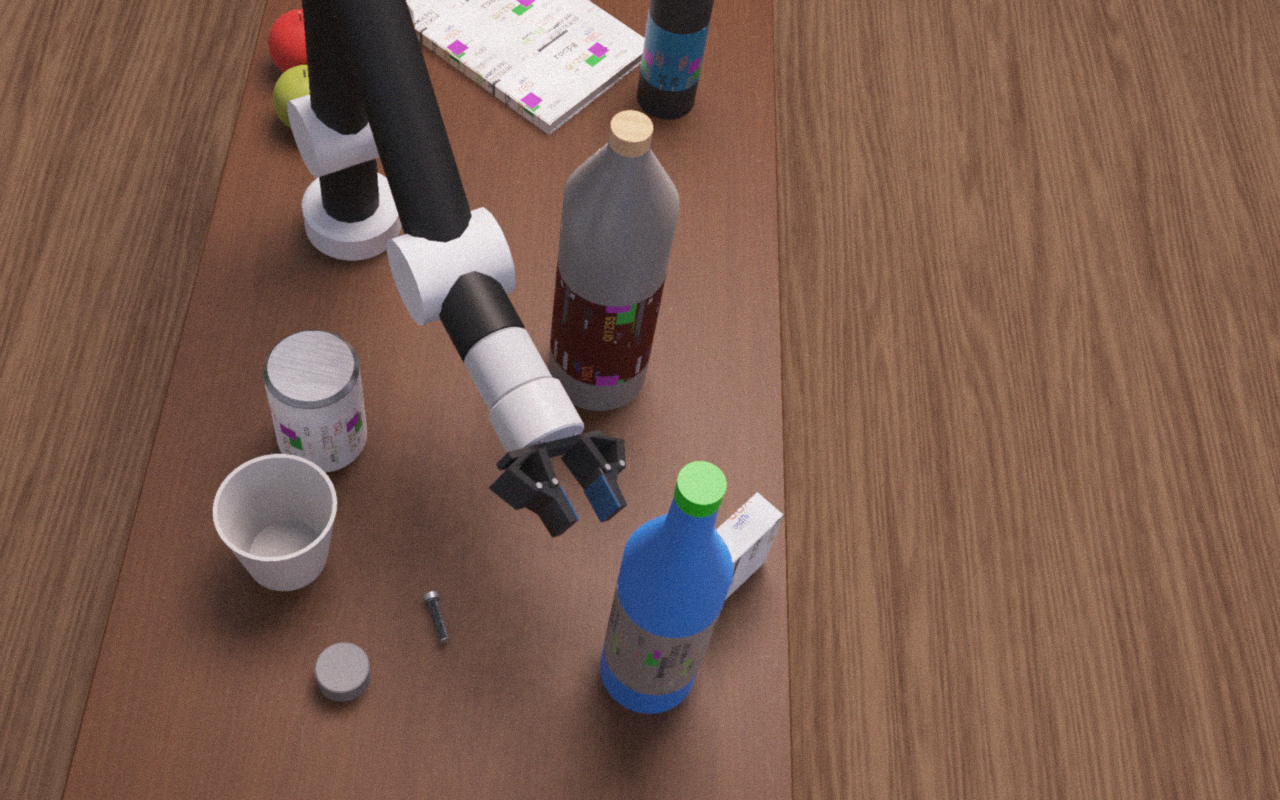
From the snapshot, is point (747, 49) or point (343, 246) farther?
point (747, 49)

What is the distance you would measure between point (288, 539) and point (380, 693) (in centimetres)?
15.1

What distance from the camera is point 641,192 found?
1.014 metres

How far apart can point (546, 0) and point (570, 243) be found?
0.514 meters

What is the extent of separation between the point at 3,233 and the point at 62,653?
76.0 cm

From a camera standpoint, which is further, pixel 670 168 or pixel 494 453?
pixel 670 168

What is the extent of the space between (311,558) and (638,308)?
31.7 cm

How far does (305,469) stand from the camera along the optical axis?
1081 millimetres

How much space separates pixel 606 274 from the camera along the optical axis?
3.485 ft

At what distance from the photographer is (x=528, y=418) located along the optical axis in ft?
3.180

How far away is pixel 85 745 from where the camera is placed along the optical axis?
1025 millimetres

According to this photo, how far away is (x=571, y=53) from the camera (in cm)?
143.5

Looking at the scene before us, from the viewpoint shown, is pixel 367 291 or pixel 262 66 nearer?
pixel 367 291

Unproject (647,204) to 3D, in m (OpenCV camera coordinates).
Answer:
(0.005, -0.143, 1.021)

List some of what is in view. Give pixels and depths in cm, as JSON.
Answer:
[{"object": "cylinder", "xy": [342, 671], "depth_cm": 105.4}, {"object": "bottle", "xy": [668, 597], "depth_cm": 91.8}]

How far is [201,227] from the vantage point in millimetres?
2334

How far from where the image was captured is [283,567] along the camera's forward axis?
41.25 inches

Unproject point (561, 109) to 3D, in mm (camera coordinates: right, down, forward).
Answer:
(-78, -289, 1392)
